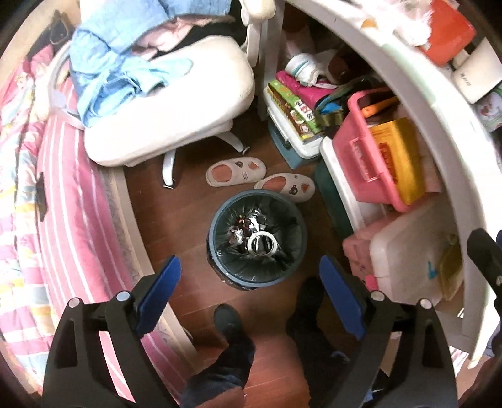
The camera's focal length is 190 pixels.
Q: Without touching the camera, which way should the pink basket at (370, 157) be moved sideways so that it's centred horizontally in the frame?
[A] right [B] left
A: [B] left
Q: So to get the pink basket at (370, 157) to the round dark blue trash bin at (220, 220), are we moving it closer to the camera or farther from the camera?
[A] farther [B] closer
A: [A] farther
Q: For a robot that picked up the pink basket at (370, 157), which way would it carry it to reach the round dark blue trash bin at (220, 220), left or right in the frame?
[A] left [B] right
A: [A] left
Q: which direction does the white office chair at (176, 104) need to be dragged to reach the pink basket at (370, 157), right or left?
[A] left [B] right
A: [B] right
